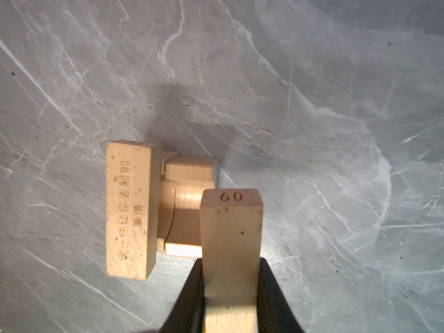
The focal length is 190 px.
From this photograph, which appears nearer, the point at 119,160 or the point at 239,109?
the point at 119,160

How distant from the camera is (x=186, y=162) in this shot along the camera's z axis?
118 millimetres

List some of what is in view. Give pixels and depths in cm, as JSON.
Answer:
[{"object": "gripped block", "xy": [232, 230], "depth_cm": 7.3}]

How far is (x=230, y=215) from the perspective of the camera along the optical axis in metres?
0.072

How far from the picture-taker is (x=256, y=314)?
0.086 metres

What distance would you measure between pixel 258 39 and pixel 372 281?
0.198 metres

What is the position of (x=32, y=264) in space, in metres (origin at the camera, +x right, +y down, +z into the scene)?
(-0.166, 0.081, 0.176)

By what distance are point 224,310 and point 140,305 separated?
129 mm

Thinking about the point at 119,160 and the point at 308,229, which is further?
the point at 308,229

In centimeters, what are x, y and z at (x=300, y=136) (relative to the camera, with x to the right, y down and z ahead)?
(5.8, -2.1, 13.4)

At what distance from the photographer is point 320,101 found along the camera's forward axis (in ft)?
0.420

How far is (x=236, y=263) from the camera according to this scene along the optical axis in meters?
0.077

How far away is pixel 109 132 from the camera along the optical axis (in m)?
0.147

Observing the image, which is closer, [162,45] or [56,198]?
[162,45]

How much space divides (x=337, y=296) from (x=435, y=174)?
0.382 feet

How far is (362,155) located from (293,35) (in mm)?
94

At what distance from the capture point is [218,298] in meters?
0.082

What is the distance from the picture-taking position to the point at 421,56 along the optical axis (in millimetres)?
117
